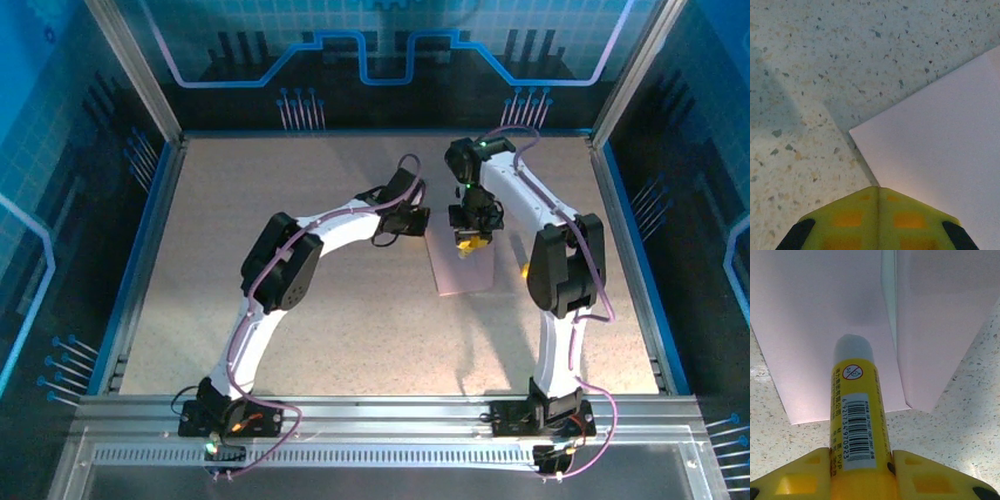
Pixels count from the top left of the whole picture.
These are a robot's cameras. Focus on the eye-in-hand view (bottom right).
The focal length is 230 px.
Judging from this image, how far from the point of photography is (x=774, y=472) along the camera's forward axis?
70mm

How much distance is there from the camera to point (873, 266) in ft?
0.477

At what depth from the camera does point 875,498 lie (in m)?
0.071

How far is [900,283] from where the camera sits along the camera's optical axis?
15.2 cm

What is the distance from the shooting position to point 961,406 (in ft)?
0.697

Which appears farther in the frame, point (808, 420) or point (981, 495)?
point (808, 420)

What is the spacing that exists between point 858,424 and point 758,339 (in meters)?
0.118

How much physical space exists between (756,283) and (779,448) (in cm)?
15.6

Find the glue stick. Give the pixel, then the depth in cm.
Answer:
(853, 410), 9.0 cm

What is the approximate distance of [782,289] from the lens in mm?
147

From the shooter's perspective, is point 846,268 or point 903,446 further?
point 903,446

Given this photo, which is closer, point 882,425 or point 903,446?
point 882,425

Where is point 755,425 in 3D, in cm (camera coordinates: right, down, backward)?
(-11.0, 4.7, -20.6)

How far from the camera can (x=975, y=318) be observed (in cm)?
16.9

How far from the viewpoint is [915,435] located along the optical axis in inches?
8.95

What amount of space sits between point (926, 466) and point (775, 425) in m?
0.172

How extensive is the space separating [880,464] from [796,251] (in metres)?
0.130

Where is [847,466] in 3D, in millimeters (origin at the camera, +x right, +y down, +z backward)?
(-9, 31, -77)
